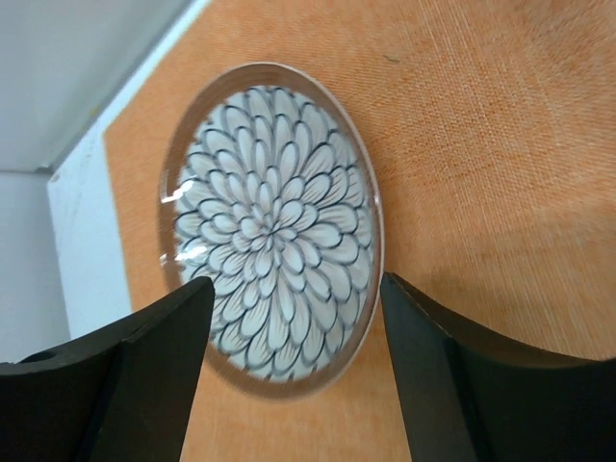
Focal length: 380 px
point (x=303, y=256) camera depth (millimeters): 241
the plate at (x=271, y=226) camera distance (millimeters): 258
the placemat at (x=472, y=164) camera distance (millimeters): 176
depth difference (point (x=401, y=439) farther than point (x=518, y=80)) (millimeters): 43
